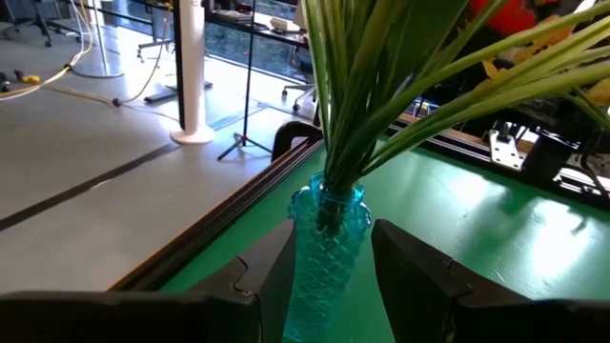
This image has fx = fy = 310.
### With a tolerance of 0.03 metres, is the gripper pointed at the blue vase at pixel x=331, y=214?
yes

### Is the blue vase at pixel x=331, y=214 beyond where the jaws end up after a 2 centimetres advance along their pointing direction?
yes

